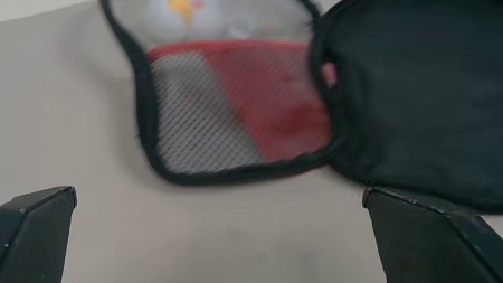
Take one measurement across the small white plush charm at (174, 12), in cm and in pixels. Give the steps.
Physical span ≈ 5.8 cm
Endpoints: (145, 16), (220, 8)
Span in pixels = √((220 − 145)² + (16 − 8)²) = 75 px
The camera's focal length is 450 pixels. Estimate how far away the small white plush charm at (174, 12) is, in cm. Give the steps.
Depth = focal length × physical span / span in pixels = 450 × 5.8 / 75 = 34.8 cm
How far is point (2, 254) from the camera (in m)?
0.066
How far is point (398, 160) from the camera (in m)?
0.226
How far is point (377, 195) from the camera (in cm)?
10.2
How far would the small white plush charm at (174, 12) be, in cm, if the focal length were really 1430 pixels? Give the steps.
Depth = focal length × physical span / span in pixels = 1430 × 5.8 / 75 = 110.6 cm
